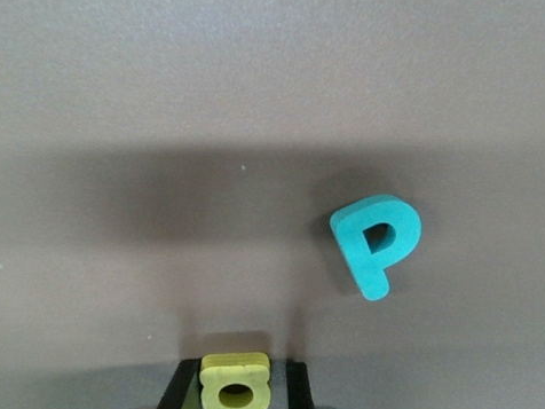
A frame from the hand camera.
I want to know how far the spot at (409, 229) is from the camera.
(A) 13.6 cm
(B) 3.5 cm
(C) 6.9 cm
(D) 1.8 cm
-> (A) 13.6 cm
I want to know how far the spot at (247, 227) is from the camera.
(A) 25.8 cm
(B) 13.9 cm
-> (B) 13.9 cm
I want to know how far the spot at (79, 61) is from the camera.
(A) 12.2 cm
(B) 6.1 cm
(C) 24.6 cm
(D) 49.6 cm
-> (A) 12.2 cm
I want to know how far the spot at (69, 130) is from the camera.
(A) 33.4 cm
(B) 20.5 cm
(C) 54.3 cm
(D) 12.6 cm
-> (D) 12.6 cm
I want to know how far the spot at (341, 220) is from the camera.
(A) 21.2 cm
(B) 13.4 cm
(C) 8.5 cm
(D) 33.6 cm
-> (B) 13.4 cm
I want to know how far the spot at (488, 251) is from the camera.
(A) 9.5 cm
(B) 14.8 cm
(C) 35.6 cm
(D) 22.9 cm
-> (B) 14.8 cm
